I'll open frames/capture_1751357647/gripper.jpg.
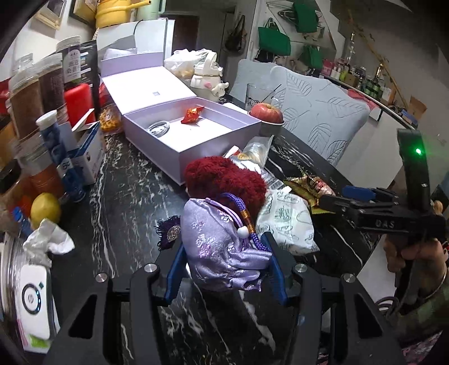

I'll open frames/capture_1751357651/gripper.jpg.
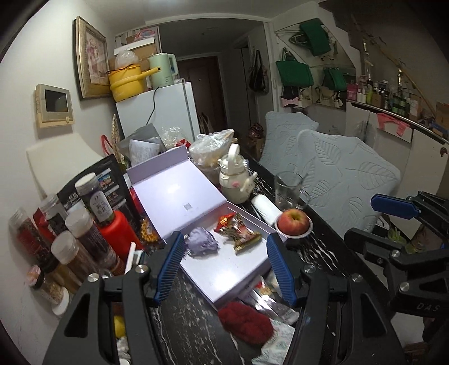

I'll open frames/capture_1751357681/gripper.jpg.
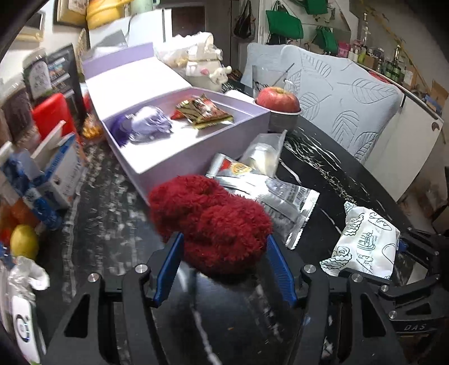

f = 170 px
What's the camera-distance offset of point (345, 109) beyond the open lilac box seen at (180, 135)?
~6.3 cm.

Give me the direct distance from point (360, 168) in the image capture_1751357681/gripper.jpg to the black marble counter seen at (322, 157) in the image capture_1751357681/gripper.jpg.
~9.0 cm.

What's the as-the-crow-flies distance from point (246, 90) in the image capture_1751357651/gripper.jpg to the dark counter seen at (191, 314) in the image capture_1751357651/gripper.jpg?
~331.6 cm.

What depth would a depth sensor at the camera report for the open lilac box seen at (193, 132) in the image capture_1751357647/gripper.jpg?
~38.2 cm.

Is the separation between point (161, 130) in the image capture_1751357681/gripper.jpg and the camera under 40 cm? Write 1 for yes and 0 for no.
1

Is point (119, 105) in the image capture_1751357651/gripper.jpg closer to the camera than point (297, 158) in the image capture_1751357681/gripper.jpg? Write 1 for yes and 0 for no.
0

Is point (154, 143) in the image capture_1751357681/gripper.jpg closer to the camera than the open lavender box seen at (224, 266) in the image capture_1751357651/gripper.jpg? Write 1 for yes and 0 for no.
1

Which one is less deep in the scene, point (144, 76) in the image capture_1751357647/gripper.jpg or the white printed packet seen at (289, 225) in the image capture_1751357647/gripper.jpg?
The white printed packet seen at (289, 225) in the image capture_1751357647/gripper.jpg.

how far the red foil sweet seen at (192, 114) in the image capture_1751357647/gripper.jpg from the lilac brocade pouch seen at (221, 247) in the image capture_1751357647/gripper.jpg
~38.8 cm.

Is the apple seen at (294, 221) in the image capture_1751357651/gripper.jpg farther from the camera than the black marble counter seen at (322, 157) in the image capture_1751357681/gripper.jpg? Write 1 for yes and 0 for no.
1

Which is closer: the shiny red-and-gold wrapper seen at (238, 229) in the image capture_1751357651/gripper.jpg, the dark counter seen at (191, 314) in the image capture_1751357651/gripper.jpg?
The dark counter.

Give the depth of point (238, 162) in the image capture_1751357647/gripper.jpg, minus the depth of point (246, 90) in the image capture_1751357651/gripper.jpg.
-254.8 cm.

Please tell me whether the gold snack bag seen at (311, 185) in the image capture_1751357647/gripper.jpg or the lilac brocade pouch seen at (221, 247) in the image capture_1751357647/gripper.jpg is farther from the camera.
The gold snack bag.

